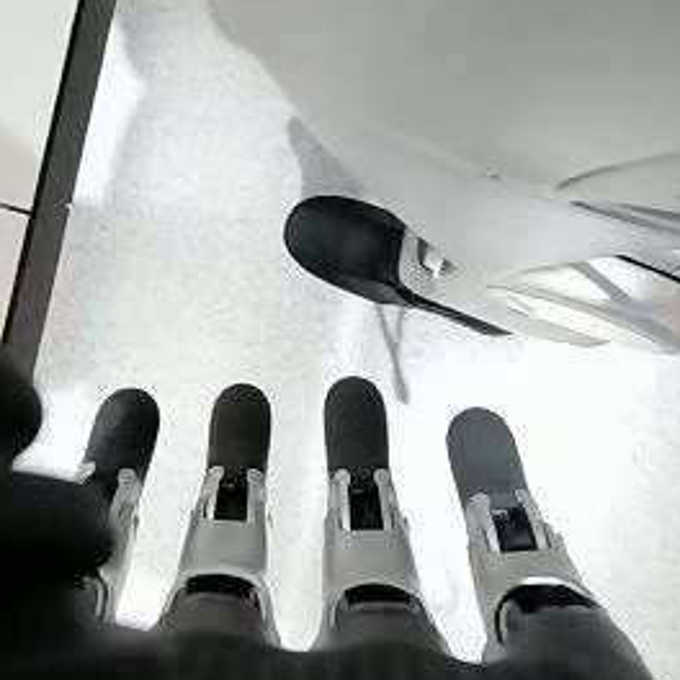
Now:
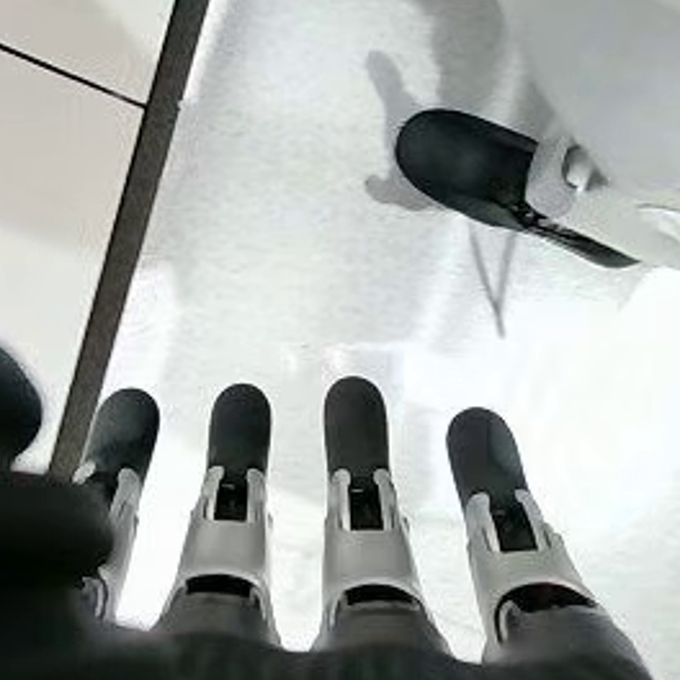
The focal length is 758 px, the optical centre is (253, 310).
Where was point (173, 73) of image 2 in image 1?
[58, 179]
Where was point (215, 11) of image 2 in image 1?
[97, 122]
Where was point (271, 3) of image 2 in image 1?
[154, 107]
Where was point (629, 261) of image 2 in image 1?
[503, 332]
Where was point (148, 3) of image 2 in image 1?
[30, 118]
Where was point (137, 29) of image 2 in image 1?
[20, 139]
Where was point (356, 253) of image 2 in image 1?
[255, 340]
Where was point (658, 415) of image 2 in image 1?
[554, 475]
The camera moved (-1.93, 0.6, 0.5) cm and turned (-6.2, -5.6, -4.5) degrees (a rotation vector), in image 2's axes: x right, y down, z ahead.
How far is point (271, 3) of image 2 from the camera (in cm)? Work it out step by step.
Same point in image 1: (154, 107)
Lens distortion: small
With the camera's turn undone = (154, 107) rotated by (6.2, 5.6, 4.5) degrees = (246, 13)
Parallax in x = 246 − 271 = -25 px
Pixels from centre = 246 − 253 = -7 px
Depth = (focal length × move right − pixels from centre × move ahead) ÷ parallax = (758 × (-1.93) − (-7) × 0.5) ÷ (-25) = (-1462.94 − (-3.5)) ÷ (-25) = -1459.44 ÷ (-25) = 58.4 cm
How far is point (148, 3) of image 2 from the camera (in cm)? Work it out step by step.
Same point in image 1: (30, 118)
Lens distortion: small
With the camera's turn undone = (30, 118) rotated by (6.2, 5.6, 4.5) degrees = (121, 19)
Parallax in x = 121 − 148 = -27 px
Pixels from centre = 121 − 253 = -132 px
Depth = (focal length × move right − pixels from centre × move ahead) ÷ parallax = (758 × (-1.93) − (-132) × 0.5) ÷ (-27) = (-1462.94 − (-66)) ÷ (-27) = -1396.94 ÷ (-27) = 51.7 cm
